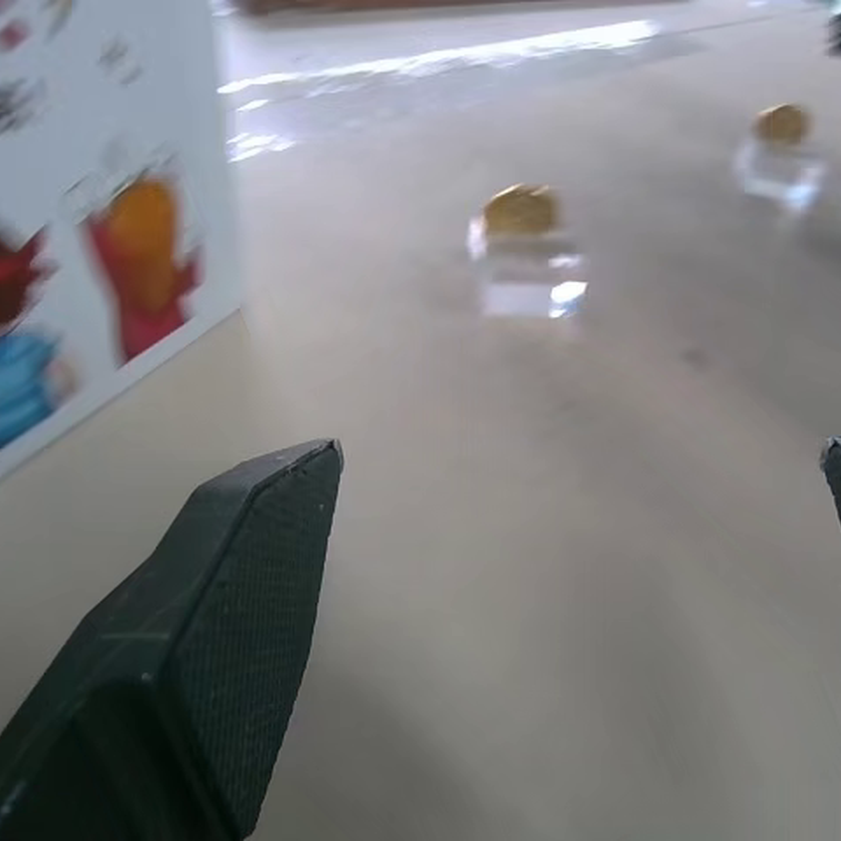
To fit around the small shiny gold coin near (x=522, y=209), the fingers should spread 15 millimeters.
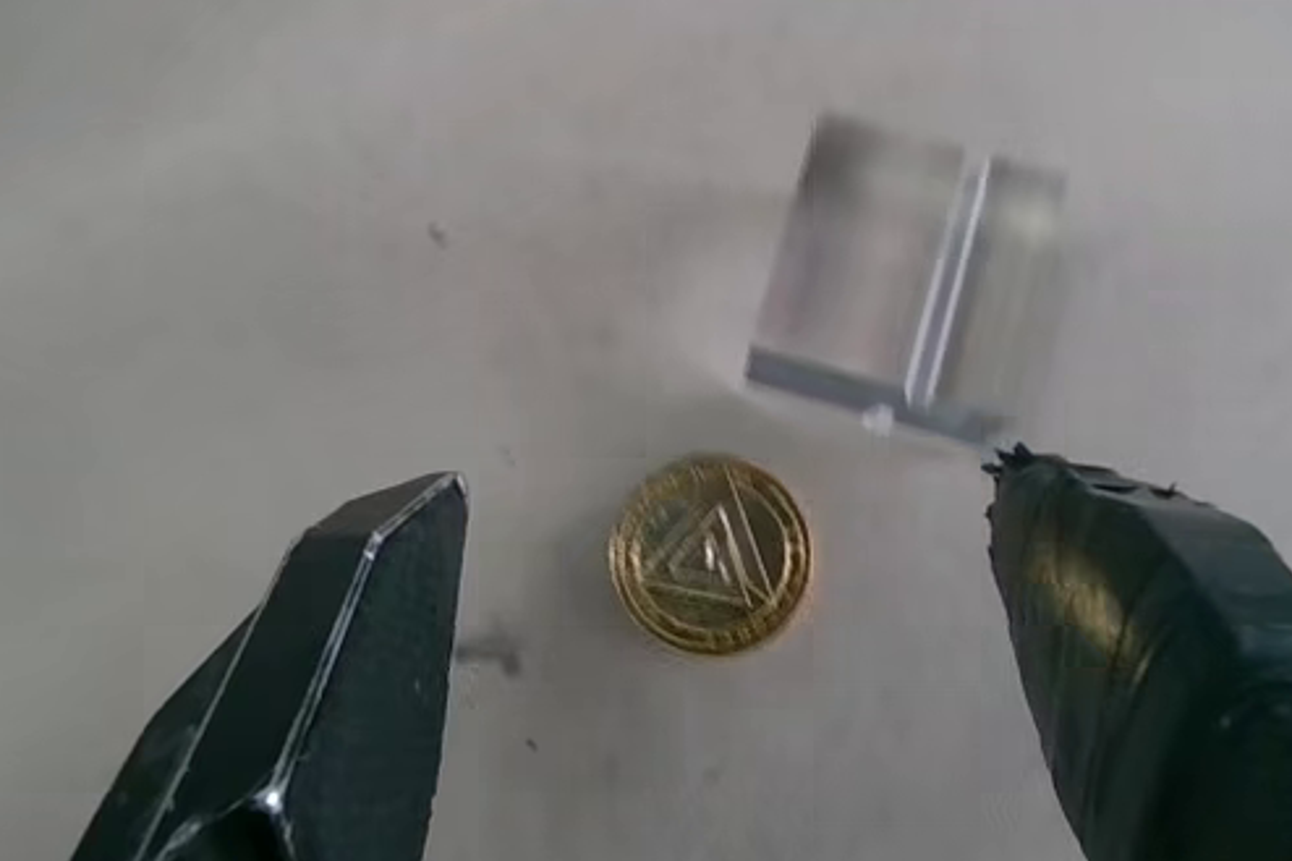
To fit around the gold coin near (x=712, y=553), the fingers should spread 23 millimeters.
